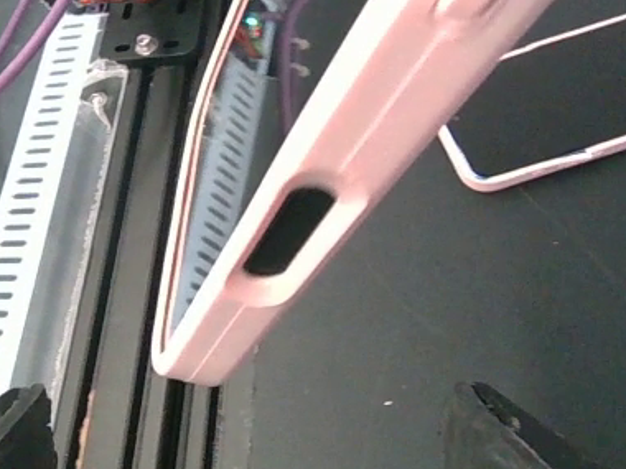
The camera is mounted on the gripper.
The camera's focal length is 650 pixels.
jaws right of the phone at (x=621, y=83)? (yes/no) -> No
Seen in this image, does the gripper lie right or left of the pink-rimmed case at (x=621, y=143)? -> Left
